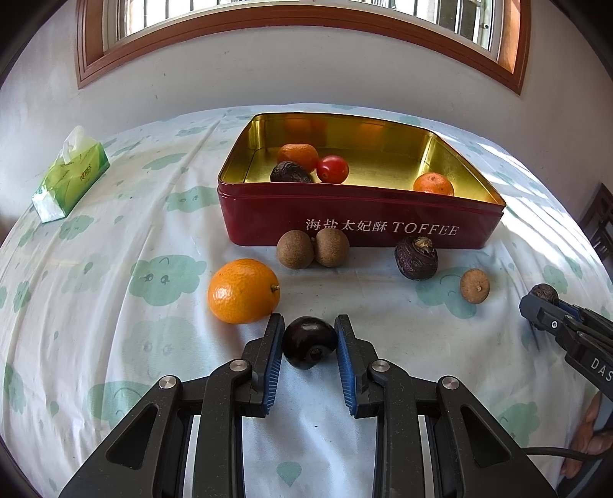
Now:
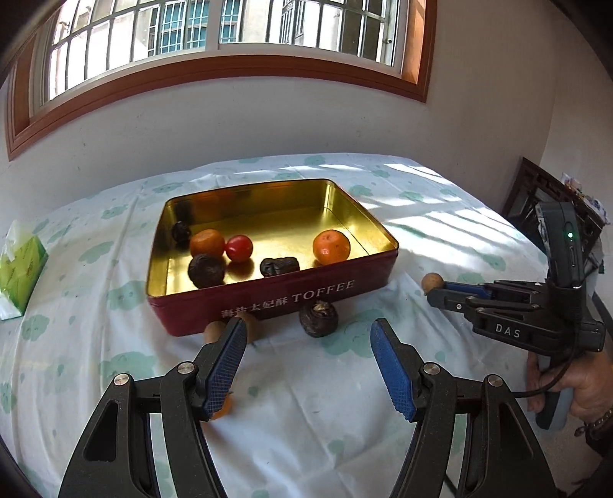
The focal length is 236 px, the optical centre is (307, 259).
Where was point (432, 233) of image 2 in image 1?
[524, 217]
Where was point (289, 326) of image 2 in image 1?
[379, 260]
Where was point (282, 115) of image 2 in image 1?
[378, 72]
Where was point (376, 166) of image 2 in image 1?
[470, 142]
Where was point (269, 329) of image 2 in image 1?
[357, 258]
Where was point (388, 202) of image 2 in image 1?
hidden
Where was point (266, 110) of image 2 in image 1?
[362, 64]
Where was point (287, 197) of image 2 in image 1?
[386, 138]
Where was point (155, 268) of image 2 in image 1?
[231, 168]
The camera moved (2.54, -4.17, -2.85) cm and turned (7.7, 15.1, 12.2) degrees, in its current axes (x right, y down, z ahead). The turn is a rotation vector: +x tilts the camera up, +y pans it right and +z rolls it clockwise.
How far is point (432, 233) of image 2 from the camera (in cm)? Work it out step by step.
Match in image 1: (524, 217)
Lens distortion: too large to triangulate
Depth by eye: about 34.1 cm
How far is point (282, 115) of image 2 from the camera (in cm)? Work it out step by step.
Match in image 1: (378, 72)
Lens distortion: too large to triangulate
Depth by eye: about 58.7 cm
